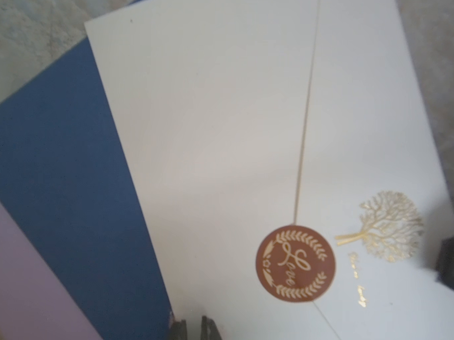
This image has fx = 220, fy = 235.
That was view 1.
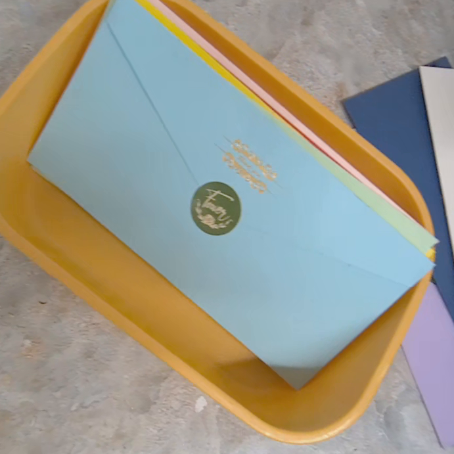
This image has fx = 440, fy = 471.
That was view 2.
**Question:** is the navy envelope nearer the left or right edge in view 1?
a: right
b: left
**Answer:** b: left

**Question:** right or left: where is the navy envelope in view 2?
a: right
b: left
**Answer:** a: right

